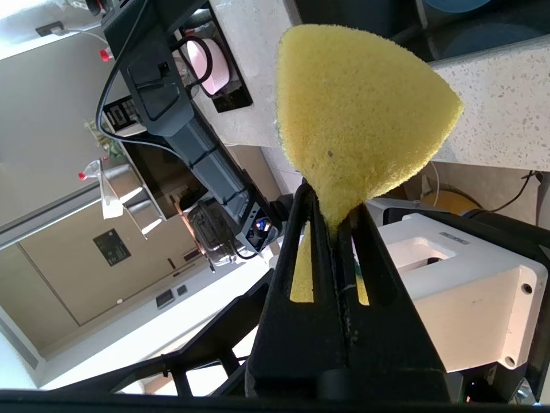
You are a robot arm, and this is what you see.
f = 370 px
Depth comparison between the spot at (128,158) and the spot at (472,160): which is farther?
The spot at (128,158)
The spot at (122,246) is how far from the camera? No need to be exact.
4.1 metres
What distance separates the spot at (529,136) from the camera? No need to be exact.
0.3 metres
the depth at the spot at (205,287)? No need to be exact.
4.0 metres
distance from camera to the spot at (157,279)? No need to be exact.
4.3 metres
Find the distance between the spot at (5,235) and the camera. No need to be exact.
1.8 metres
Using depth, how far is the spot at (205,287) from the spot at (122,246)? No need to be exact.
1.0 metres
